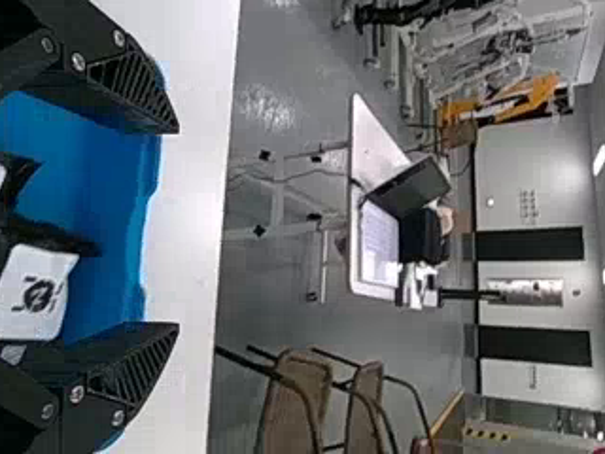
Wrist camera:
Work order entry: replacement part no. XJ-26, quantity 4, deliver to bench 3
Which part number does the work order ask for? XJ-26
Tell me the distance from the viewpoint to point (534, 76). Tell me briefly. Roughly 5.42m.
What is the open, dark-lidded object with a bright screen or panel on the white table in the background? It looks like an open laptop.
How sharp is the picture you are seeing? Somewhat soft and grainy
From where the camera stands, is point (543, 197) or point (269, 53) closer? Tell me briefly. Point (269, 53).
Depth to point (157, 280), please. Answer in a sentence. It's roughly 0.46m from the lens.
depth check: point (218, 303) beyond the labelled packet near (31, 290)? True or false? true
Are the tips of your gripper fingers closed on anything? No, the fingertips are spread apart with nothing pinched between them.
